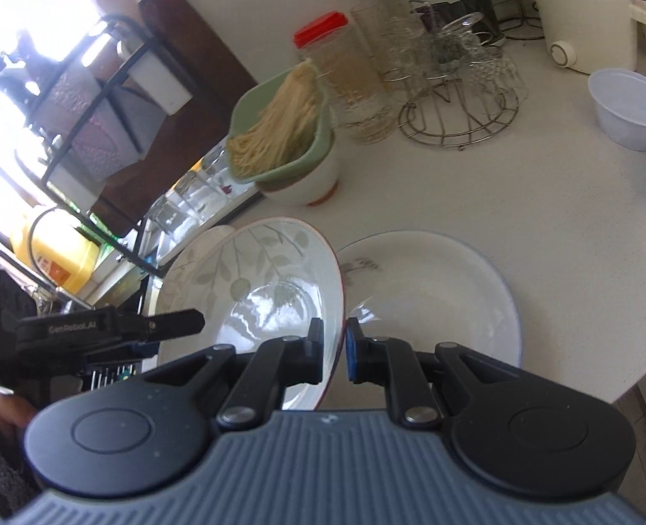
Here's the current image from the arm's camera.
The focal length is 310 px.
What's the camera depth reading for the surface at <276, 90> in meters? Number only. 0.340
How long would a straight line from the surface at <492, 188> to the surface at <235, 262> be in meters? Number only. 0.247
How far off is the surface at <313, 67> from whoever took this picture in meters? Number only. 0.294
